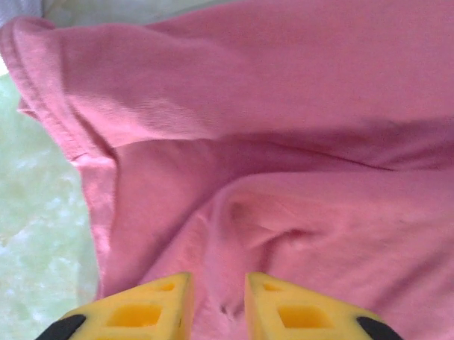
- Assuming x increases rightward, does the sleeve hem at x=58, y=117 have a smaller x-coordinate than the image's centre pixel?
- yes
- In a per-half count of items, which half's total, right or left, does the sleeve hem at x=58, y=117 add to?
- left
